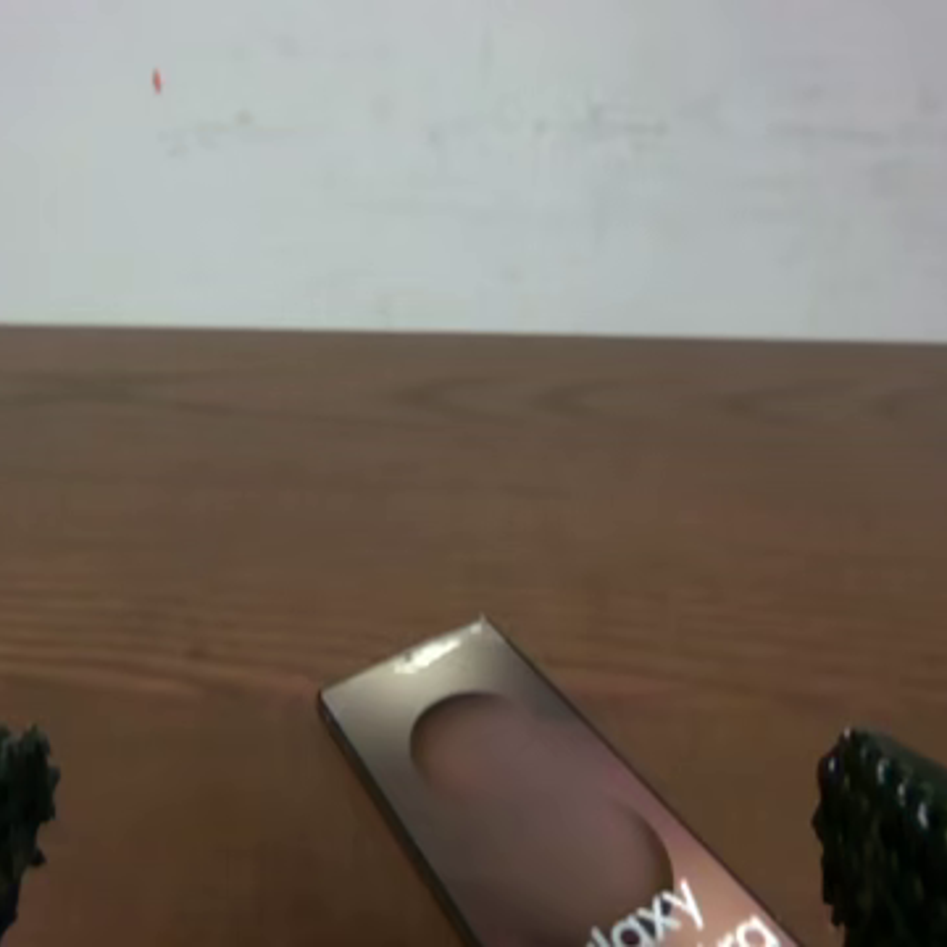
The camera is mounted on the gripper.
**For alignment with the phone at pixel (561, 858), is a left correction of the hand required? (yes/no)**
no

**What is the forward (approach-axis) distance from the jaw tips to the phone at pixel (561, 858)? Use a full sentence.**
Projected onto the approach axis, the distance from the fingertips to the phone at pixel (561, 858) comes to 10.9 centimetres.

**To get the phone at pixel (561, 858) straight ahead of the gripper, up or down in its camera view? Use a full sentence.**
Going by the hand-eye camera, the hand must shift toward the phone at pixel (561, 858) down.

